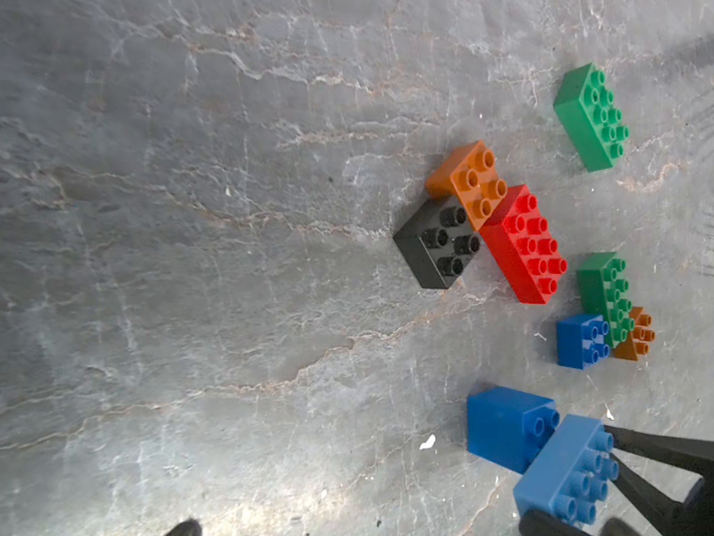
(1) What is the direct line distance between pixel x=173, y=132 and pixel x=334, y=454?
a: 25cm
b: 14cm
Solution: b: 14cm
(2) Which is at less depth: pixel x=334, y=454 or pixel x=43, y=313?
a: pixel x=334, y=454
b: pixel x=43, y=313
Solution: b: pixel x=43, y=313
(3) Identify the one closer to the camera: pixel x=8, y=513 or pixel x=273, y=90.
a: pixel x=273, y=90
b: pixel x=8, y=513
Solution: b: pixel x=8, y=513
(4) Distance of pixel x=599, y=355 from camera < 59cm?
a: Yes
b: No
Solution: a: Yes
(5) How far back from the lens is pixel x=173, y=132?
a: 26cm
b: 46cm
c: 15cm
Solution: c: 15cm
